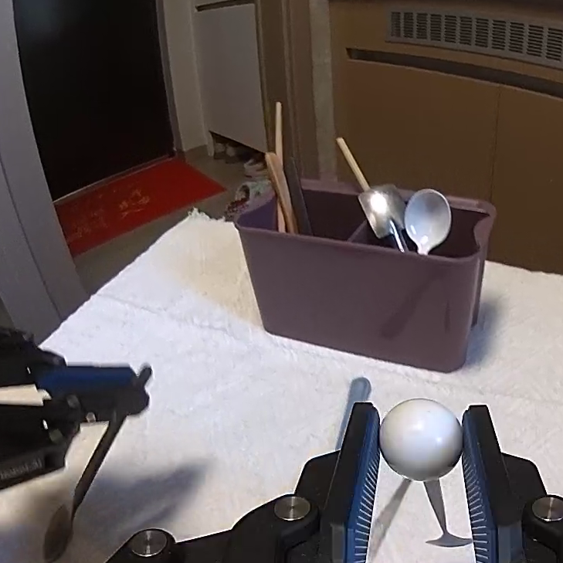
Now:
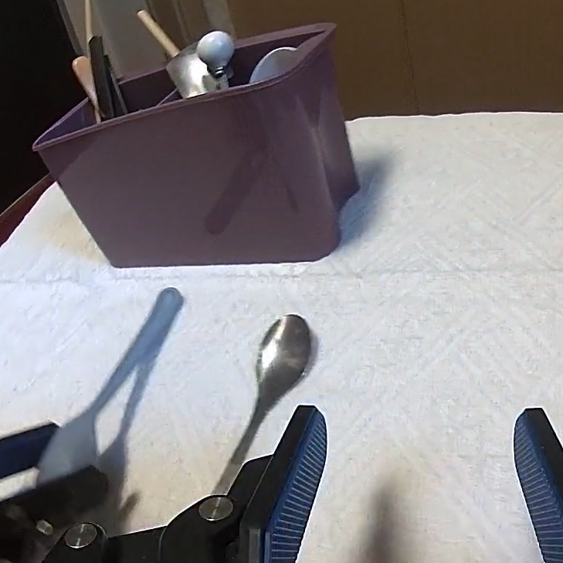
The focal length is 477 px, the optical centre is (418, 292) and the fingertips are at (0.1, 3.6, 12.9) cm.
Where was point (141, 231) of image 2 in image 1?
[311, 319]
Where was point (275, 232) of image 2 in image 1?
[419, 346]
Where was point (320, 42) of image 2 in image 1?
[490, 227]
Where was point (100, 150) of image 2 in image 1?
[299, 255]
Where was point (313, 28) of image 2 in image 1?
[477, 206]
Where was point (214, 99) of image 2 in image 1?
[419, 259]
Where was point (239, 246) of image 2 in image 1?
[389, 349]
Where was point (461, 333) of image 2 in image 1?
[546, 443]
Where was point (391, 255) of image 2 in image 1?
[501, 381]
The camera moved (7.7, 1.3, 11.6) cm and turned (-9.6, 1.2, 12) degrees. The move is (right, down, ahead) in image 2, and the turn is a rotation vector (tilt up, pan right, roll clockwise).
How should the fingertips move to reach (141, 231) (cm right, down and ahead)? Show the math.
In image 1: (311, 319)
Lens distortion: too large to triangulate
Depth ≈ 25.1 cm
Right of the camera ≈ -16.6 cm
Down from the camera ≈ -3.7 cm
Offset = (right, down, depth) − fingertips = (-16.6, -3.7, 25.1) − (0.1, 3.6, 12.9) = (-16.7, -7.3, 12.2) cm
If I closed now, would that point be between the fingertips? no
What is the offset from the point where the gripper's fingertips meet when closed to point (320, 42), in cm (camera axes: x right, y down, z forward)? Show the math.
In image 1: (490, 227)
Lens distortion: too large to triangulate
Depth ≈ 21.0 cm
Right of the camera ≈ -4.8 cm
Down from the camera ≈ -12.4 cm
Offset = (right, down, depth) − fingertips = (-4.8, -12.4, 21.0) − (0.1, 3.6, 12.9) = (-4.9, -16.0, 8.1) cm
If I closed now, would that point be between the fingertips? no
